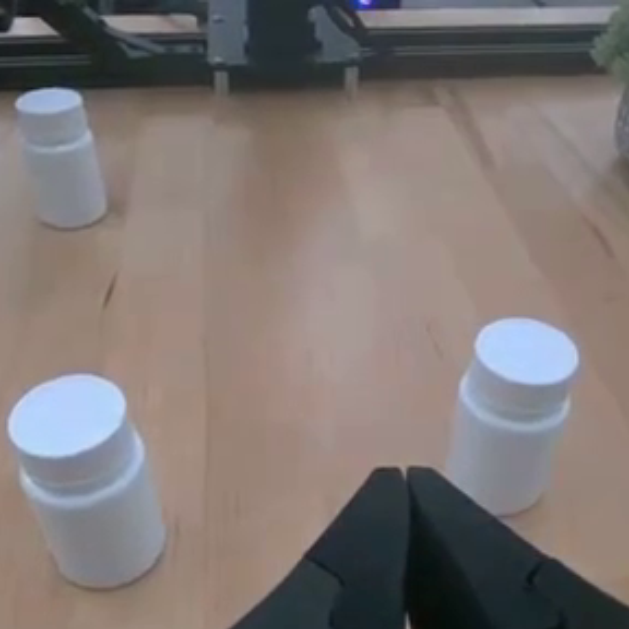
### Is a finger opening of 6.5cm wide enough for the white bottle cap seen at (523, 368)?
yes

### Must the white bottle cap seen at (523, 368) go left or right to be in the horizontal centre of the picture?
left

